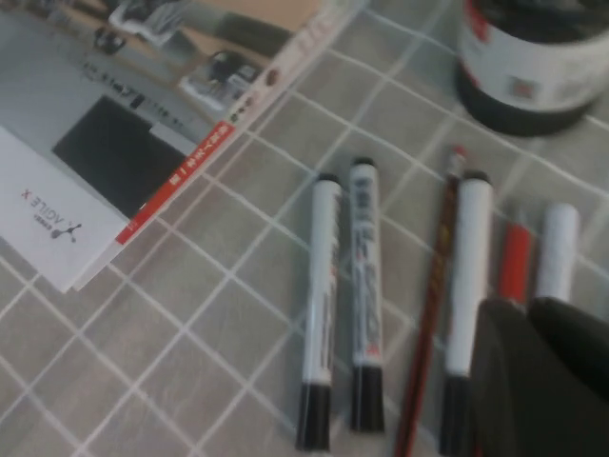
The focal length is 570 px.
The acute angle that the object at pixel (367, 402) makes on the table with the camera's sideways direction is 88 degrees.
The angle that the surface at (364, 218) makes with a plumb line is 78 degrees.
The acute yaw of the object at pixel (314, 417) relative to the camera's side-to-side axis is 86 degrees.
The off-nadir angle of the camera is 24 degrees.
